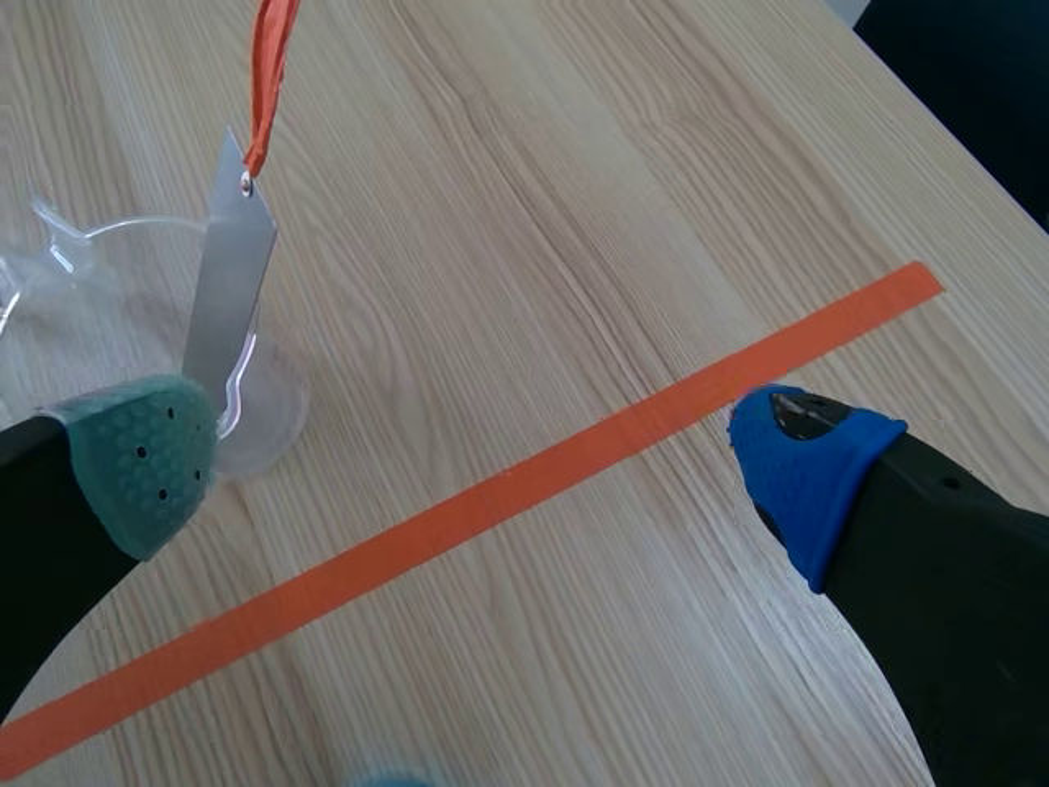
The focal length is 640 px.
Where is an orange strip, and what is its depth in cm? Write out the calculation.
Pixel: (41, 733)
Opposite edges: (452, 498), (473, 537)
Apparent span = √((473 - 452)² + (537 - 498)²) = 44 px
Physical span ≈ 1.9 cm
Depth = focal length · physical span / apparent span = 640 · 1.9 / 44 = 27.6 cm
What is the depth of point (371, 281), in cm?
32.5
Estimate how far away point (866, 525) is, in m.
0.09
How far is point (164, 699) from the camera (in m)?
0.26
